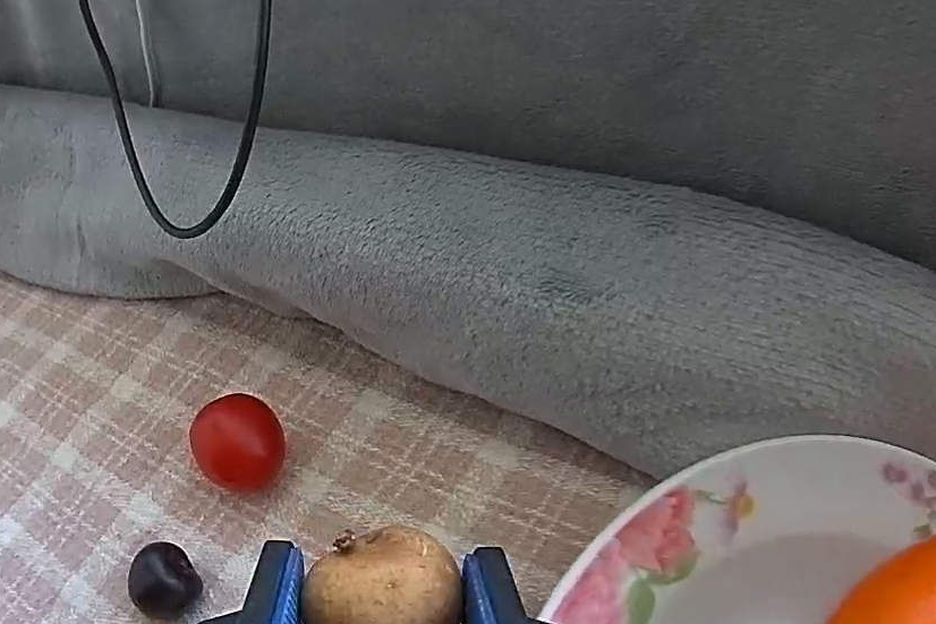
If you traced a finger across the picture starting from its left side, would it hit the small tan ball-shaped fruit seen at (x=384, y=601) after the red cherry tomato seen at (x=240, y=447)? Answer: Yes.
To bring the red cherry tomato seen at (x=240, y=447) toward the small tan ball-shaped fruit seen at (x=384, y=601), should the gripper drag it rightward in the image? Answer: Yes.
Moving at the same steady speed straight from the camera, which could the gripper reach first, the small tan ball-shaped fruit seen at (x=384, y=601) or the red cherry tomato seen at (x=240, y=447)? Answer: The small tan ball-shaped fruit.
